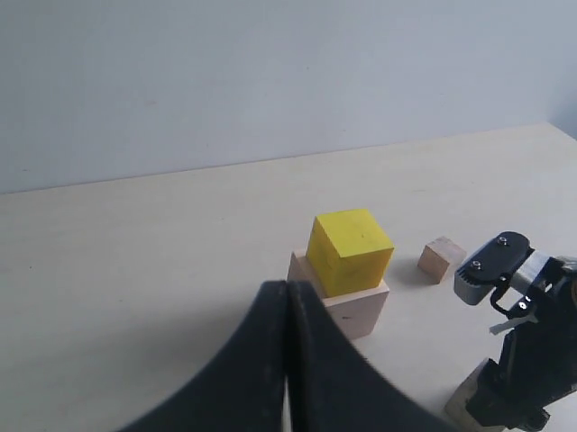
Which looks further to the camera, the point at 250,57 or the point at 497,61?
the point at 497,61

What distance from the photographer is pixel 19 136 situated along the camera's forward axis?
0.574m

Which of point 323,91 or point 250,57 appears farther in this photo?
point 323,91

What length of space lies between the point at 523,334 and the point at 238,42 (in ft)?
1.562

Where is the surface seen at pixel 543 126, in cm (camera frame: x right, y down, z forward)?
(56.8, -15.4, 99.4)

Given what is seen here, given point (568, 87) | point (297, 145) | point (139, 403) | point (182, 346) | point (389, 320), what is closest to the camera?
point (139, 403)

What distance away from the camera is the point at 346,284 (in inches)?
17.39

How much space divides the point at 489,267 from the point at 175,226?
1.326 feet

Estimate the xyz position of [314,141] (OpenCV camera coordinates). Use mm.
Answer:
(47, -95, 772)

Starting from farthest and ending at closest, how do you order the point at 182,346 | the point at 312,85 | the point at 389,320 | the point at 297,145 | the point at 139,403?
the point at 297,145
the point at 312,85
the point at 389,320
the point at 182,346
the point at 139,403

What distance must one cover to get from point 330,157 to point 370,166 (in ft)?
0.242

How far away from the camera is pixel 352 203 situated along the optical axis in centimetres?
69.8

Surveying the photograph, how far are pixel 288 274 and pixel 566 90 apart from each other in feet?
2.628

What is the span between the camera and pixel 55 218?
0.595 metres

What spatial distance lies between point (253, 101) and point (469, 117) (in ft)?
1.530

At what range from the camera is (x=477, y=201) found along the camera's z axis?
742 mm

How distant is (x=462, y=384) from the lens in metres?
0.426

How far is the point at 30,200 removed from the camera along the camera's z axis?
0.616 meters

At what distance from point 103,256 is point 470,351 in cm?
45.0

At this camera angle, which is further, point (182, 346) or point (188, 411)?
point (182, 346)

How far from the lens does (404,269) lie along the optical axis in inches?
23.67

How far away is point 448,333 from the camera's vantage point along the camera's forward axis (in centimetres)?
52.7

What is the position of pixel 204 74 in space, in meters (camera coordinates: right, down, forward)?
(-0.114, -0.168, 0.614)
